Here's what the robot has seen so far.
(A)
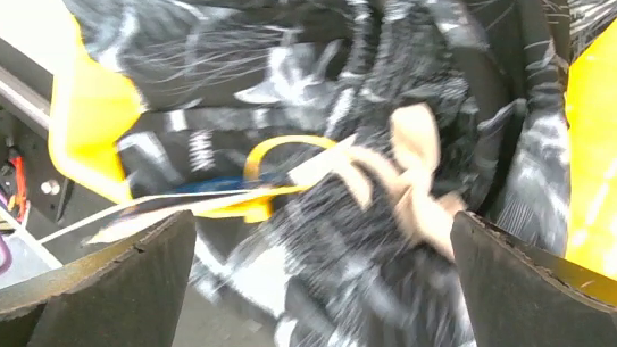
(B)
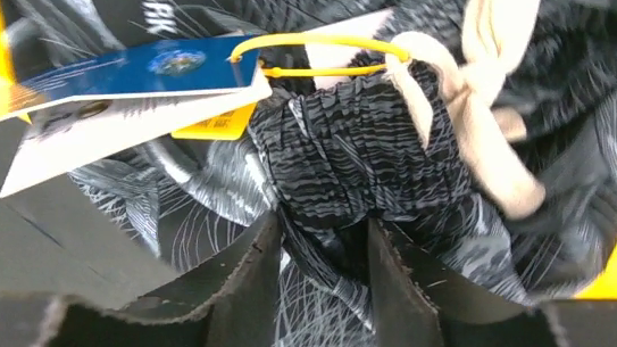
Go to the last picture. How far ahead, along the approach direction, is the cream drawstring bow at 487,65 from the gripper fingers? 1.3 cm
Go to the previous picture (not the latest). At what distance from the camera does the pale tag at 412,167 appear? 19.1 cm
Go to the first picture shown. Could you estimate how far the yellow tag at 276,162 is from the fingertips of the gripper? 7.9 cm
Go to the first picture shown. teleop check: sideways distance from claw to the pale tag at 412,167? right 3.8 cm
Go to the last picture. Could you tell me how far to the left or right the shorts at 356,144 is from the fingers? right 0.9 cm
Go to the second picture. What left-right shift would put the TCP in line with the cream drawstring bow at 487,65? right 4.3 cm
